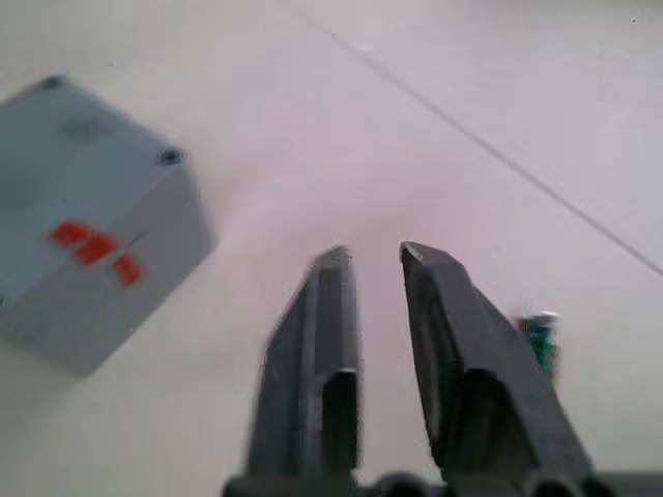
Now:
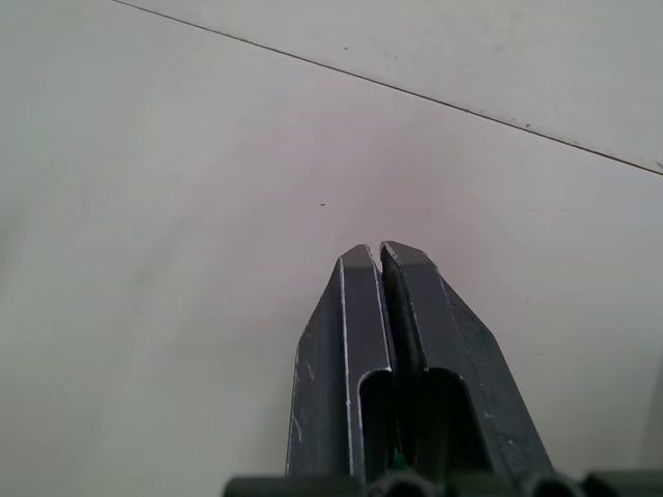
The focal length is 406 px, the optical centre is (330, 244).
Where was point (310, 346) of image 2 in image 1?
on the gripper
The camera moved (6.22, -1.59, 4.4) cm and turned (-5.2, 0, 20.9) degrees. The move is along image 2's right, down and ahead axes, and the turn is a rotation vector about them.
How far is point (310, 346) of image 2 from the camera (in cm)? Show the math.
Same point in image 1: it moves with the camera, so can't triangulate
Depth ≈ 6.5 cm
